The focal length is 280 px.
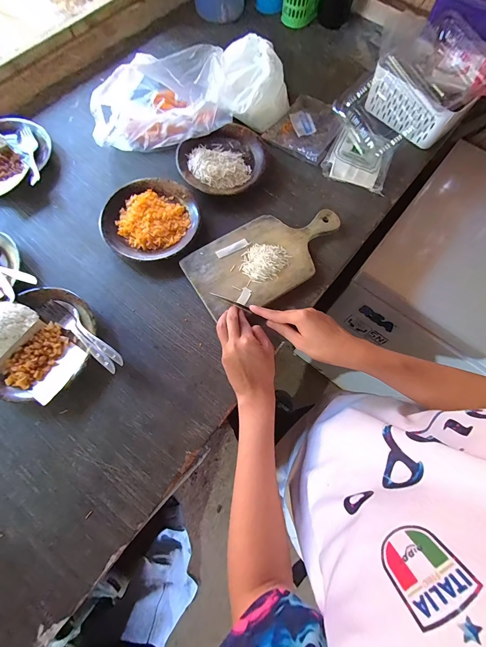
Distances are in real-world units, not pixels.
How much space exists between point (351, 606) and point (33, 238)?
0.70 m

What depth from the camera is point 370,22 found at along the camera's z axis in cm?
79.5

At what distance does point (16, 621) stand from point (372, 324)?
866 millimetres

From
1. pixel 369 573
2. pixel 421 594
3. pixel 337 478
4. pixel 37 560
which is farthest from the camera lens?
pixel 37 560

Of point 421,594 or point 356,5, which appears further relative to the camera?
point 356,5

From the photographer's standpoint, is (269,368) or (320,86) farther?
(320,86)

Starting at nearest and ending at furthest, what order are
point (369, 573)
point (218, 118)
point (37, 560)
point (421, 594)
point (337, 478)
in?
point (421, 594)
point (369, 573)
point (337, 478)
point (37, 560)
point (218, 118)

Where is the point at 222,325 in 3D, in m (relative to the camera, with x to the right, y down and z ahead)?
(-0.032, 0.003, 0.443)

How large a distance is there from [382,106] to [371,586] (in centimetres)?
84.6

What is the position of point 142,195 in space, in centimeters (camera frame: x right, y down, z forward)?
(-19.9, -25.4, 56.0)

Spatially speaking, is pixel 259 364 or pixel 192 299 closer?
pixel 259 364

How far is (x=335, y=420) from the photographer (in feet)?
1.35

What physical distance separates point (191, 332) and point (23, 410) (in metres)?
0.29

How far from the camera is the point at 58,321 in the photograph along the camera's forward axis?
476 millimetres

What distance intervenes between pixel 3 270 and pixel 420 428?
685 mm

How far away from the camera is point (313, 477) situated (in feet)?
1.24

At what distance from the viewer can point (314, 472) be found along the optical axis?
385mm

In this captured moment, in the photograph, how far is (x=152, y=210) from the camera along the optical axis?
1.785ft

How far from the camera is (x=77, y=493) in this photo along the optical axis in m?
0.41

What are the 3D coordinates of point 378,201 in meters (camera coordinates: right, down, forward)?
(0.294, -0.264, 0.610)

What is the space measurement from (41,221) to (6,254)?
92 mm

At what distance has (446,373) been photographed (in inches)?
14.84

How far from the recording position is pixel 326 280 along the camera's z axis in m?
0.54
